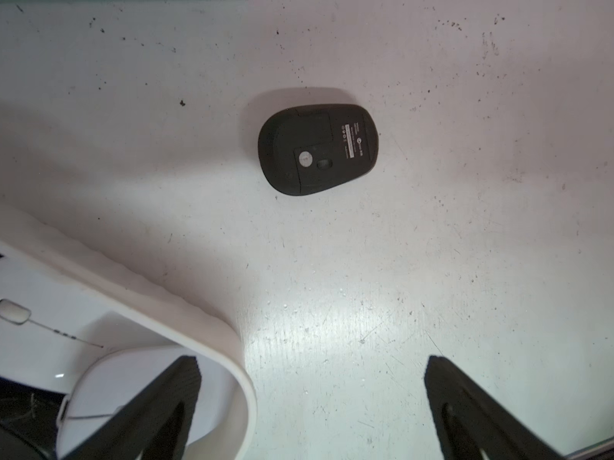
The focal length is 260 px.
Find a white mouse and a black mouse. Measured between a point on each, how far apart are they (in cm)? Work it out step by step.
White mouse: pixel (29, 326), depth ≈ 13.5 cm
Black mouse: pixel (318, 142), depth ≈ 18.6 cm
Difference across the image ≈ 18.6 cm
Depth difference = 18.6 − 13.5 = 5.1 cm
Straight-line distance = √(difference across the image² + depth difference²) = √(18.6² + 5.1²) = 19.3 cm
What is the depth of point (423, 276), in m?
0.252
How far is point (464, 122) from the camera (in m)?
0.245
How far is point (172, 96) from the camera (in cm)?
19.0
